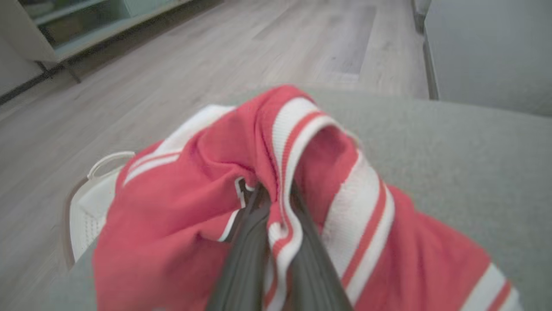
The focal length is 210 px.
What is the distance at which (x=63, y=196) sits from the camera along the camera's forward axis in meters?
0.652

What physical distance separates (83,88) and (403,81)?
165.4cm

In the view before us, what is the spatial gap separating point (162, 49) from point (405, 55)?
149.7 cm

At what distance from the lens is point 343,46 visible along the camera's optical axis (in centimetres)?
120.0

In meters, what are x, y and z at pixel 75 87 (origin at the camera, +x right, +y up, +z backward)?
(-1.134, 0.437, -1.142)

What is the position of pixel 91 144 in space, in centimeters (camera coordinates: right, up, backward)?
(-72.6, 7.8, -80.6)

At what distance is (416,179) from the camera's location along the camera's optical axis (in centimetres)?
15.7

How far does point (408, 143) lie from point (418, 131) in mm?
23

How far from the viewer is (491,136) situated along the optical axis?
0.593ft

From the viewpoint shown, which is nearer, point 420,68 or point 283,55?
point 420,68

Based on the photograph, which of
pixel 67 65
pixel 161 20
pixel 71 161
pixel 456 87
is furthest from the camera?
pixel 161 20

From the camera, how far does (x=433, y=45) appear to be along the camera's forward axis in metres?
0.821

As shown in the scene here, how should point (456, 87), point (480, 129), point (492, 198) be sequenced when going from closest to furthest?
point (492, 198), point (480, 129), point (456, 87)

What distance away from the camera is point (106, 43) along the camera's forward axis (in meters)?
1.581

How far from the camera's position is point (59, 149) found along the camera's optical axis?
0.808 m

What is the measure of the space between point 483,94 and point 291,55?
949mm

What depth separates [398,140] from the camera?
18.8 cm

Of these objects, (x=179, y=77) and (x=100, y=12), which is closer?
(x=179, y=77)

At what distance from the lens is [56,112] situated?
0.992 m

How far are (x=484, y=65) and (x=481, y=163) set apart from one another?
1.513 feet

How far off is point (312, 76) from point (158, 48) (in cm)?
112.1

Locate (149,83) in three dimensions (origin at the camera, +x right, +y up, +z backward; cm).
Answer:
(-66.9, 43.1, -109.7)

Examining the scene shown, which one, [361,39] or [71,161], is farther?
[361,39]
